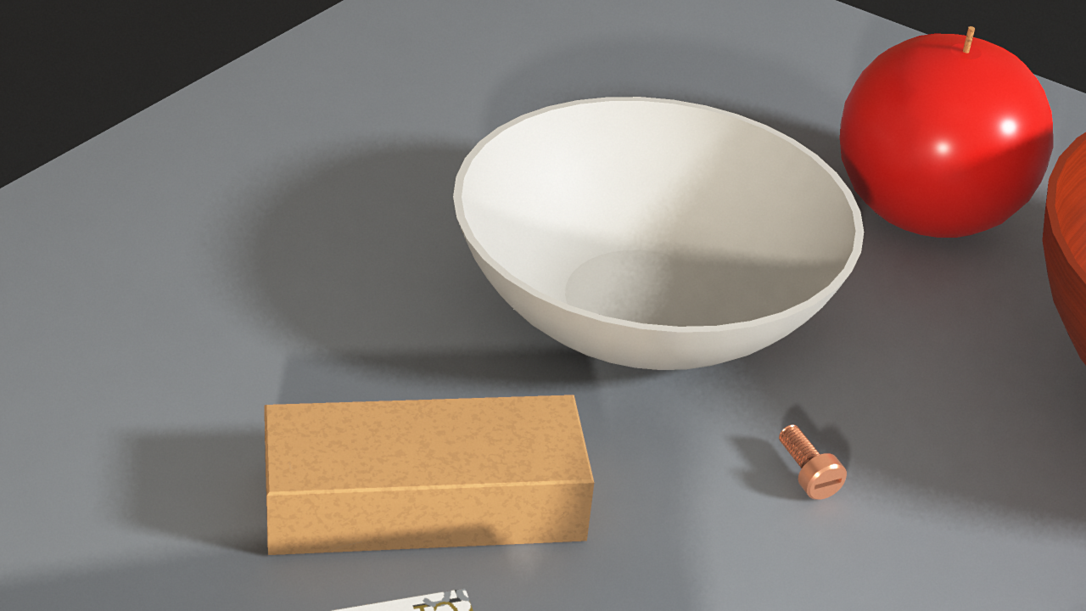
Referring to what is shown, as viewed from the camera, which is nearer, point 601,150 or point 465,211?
point 465,211

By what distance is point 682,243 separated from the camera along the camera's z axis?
72.1cm

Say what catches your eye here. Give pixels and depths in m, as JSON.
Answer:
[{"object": "box", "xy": [425, 473], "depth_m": 0.574}, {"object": "bolt", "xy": [814, 465], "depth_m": 0.611}]

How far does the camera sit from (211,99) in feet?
2.585

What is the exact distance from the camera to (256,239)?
0.711m

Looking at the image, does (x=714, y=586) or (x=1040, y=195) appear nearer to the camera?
(x=714, y=586)

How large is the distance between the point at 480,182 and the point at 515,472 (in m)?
0.147

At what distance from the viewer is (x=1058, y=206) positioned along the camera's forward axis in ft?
2.195

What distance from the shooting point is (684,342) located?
0.615m

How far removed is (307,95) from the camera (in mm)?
796

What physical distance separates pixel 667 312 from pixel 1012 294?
141 mm

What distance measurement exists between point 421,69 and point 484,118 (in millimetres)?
48

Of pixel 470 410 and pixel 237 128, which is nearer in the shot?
pixel 470 410

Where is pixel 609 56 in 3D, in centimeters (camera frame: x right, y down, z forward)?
(3.0, -11.4, 84.3)

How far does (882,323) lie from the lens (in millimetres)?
698

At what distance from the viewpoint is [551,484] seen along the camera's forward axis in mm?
576

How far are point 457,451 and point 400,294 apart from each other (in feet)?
0.398

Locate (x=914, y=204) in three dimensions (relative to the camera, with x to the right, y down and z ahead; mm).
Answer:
(143, -39, 713)
